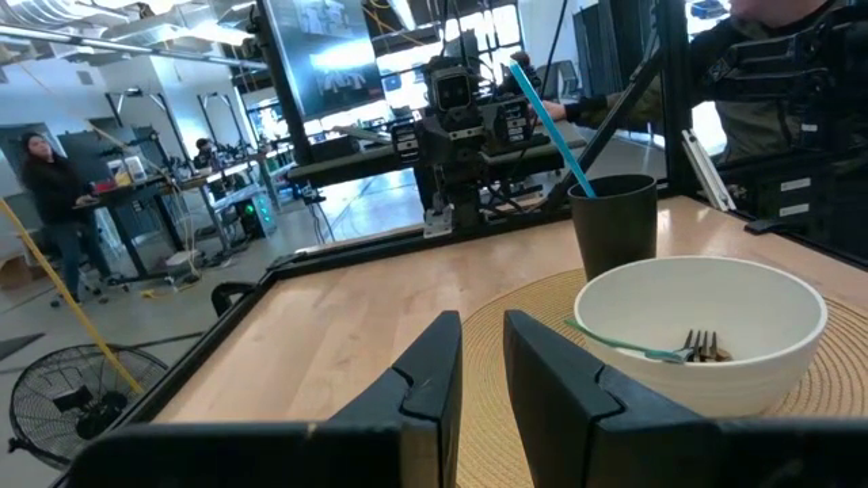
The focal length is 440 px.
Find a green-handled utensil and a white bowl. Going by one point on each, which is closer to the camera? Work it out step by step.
Green-handled utensil: at (670, 357), depth ≈ 26.6 cm
White bowl: at (661, 297), depth ≈ 37.0 cm
Comparison: 26.6 < 37.0
Closer to the camera: green-handled utensil
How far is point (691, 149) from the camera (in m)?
0.682
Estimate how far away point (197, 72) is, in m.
4.929
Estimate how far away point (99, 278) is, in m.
4.177
